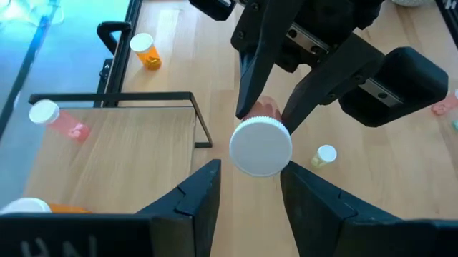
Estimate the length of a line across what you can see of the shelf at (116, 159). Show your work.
Real size ≈ 19.6 cm
Edges: (34, 161), (191, 159)
Size in the image = √((191 - 34)² + (161 - 159)²) = 157 px
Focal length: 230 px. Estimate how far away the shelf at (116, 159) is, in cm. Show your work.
Distance from the camera = focal length × real size / size in the image = 230 × 19.6 / 157 = 28.7 cm
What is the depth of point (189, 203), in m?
0.064
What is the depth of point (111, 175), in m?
0.277
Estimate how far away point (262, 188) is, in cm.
40.4
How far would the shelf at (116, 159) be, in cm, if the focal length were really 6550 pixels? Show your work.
Distance from the camera = focal length × real size / size in the image = 6550 × 19.6 / 157 = 817.7 cm
